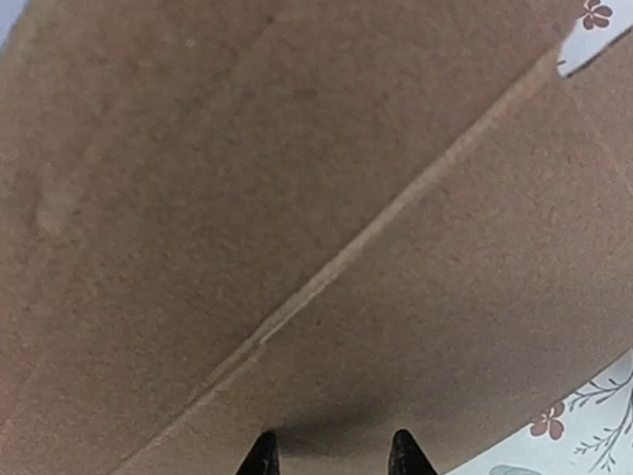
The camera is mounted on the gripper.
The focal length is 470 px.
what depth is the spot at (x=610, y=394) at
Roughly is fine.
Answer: Approximately 15 cm
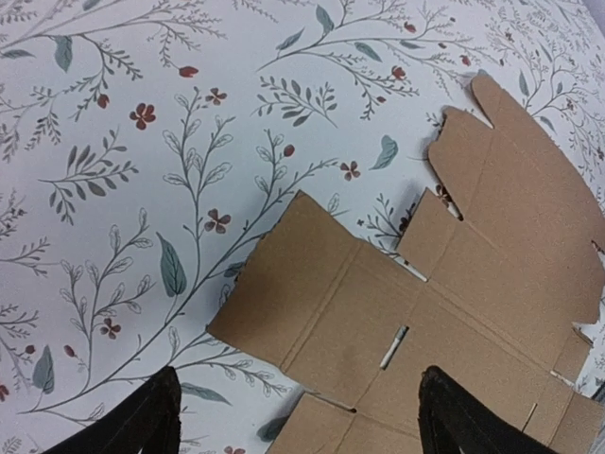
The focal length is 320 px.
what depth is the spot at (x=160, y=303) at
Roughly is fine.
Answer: Approximately 16 cm
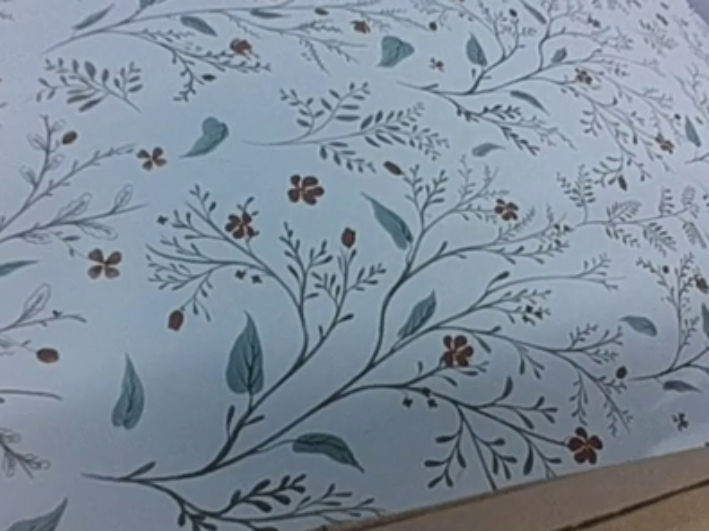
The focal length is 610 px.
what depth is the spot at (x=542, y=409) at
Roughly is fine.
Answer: Approximately 25 cm
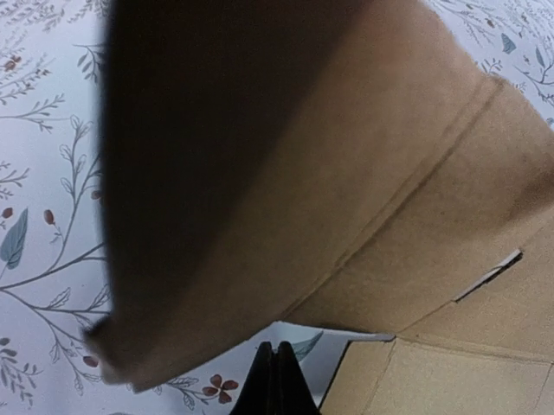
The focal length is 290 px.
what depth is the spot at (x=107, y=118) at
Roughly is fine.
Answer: Approximately 13 cm
